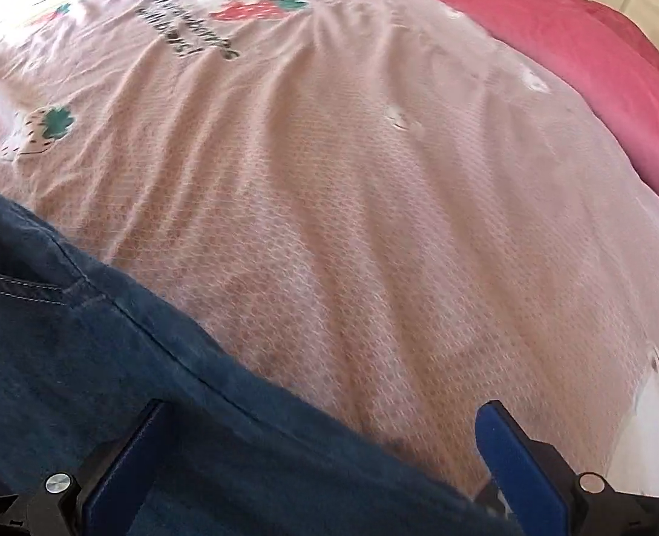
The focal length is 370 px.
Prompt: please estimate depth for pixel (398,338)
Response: Around 154 mm.

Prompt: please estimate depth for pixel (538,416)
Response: Around 142 mm.

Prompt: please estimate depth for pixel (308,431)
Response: Around 109 mm.

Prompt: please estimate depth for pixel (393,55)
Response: Around 294 mm.

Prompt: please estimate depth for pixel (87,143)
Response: Around 190 mm.

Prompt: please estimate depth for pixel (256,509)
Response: Around 105 mm.

